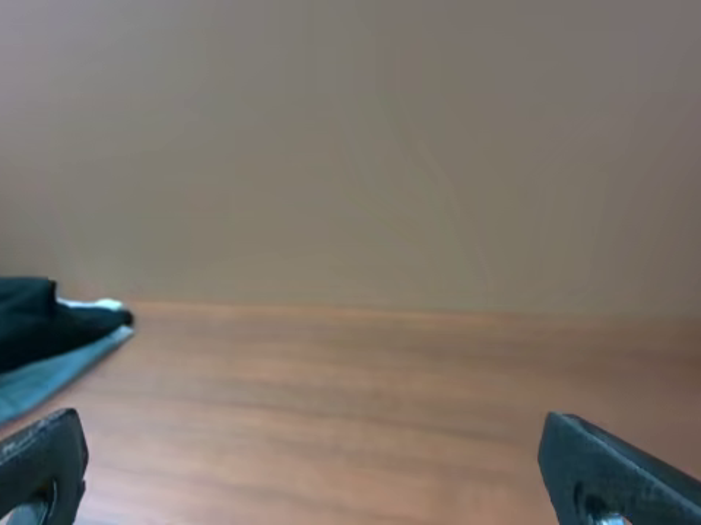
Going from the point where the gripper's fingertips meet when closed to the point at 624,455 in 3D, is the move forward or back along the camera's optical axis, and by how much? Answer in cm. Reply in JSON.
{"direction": "back", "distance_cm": 1.9}

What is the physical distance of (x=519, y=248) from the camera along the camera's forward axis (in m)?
0.58

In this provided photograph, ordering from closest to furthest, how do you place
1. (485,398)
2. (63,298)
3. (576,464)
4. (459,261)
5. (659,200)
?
1. (576,464)
2. (485,398)
3. (659,200)
4. (459,261)
5. (63,298)

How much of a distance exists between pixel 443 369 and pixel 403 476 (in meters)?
0.15

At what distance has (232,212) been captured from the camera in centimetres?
66.0

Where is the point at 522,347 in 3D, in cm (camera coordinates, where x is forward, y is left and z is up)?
(54.4, -19.2, -9.6)

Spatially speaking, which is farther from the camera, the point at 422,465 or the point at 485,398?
the point at 485,398

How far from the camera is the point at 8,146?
0.70m

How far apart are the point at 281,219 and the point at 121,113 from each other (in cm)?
26.3

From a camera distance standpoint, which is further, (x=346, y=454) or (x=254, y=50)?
(x=254, y=50)

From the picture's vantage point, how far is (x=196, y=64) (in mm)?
573

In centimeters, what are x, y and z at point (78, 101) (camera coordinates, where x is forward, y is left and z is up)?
(63.9, 38.2, 22.7)

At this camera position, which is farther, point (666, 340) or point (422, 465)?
point (666, 340)

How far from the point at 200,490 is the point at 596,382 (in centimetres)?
38.4

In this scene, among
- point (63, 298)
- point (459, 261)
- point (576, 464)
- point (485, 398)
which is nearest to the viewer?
point (576, 464)

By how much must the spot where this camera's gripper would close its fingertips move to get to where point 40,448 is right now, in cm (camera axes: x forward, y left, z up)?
(-2.0, 4.6, 0.4)

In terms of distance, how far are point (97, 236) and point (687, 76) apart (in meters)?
0.80

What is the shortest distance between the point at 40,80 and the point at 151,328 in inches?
15.15

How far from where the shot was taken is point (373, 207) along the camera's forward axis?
1.985 feet

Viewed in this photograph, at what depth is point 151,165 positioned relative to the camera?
2.158ft

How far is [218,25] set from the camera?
0.55 m

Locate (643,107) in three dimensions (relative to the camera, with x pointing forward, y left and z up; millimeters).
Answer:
(483, -290, 155)

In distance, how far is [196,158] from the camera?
635mm

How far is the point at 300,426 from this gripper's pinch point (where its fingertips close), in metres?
0.39

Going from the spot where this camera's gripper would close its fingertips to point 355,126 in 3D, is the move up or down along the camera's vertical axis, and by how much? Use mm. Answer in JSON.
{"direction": "up", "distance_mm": 196}

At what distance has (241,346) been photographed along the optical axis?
0.61 metres

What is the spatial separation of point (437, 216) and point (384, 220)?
0.07 metres
